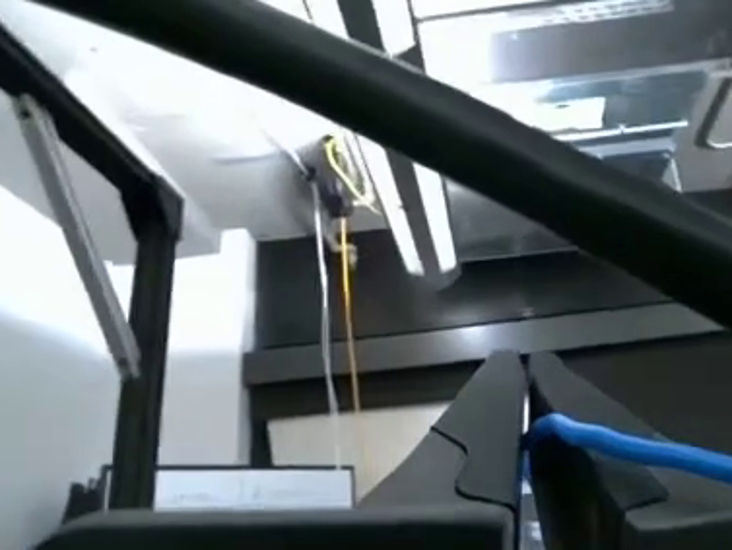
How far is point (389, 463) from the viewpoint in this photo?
135.75 inches

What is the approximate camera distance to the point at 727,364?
10.138 feet

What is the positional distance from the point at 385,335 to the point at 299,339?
1.702ft

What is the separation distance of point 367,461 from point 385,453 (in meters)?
0.10

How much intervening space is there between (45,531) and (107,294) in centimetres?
278.5

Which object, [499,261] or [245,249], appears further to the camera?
[245,249]

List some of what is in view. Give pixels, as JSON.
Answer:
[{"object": "blue cord", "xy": [688, 463]}]

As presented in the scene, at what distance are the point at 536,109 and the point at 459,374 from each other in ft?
5.72

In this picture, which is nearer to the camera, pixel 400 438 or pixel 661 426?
pixel 661 426

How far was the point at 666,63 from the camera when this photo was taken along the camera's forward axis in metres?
2.02

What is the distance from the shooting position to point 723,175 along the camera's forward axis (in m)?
3.35

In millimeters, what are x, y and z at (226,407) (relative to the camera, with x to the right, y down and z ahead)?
(-729, 706, 3514)

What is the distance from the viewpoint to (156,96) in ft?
9.37

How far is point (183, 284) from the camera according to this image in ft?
11.98

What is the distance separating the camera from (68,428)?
325.2cm

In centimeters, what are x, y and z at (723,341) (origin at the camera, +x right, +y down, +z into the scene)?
(193.3, 36.1, 314.2)

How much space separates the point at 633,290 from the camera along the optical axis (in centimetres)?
337.7

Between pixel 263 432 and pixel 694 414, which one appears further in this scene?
pixel 263 432
